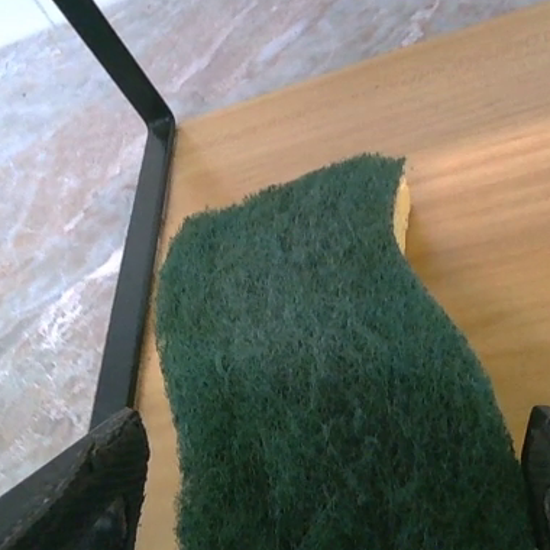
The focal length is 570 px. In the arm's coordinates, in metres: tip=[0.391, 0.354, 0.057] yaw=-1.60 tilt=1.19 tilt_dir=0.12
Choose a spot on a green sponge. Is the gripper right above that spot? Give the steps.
Green sponge: pixel (311, 335)
Spot straight below the gripper: (395, 502)
Error right in the image ≈ -0.008 m
Error up in the image ≈ 0.026 m
Image right, in the arm's axes = (cos(yaw), sin(yaw)) = (cos(-1.60), sin(-1.60)) = (-0.029, -1.000)
Image up, in the arm's axes = (-sin(yaw), cos(yaw)) = (1.000, -0.029)
Move = error right * image right + error up * image up = -0.008 * (-0.029, -1.000) + 0.026 * (1.000, -0.029) = (0.026, 0.007) m
Goal = tip + move = (0.391, 0.354) + (0.026, 0.007) = (0.417, 0.361) m
Length of the move = sqrt(0.026^2 + 0.007^2) = 0.027 m
Lined up (within 0.02 m)? 0.027 >= 0.02, so no
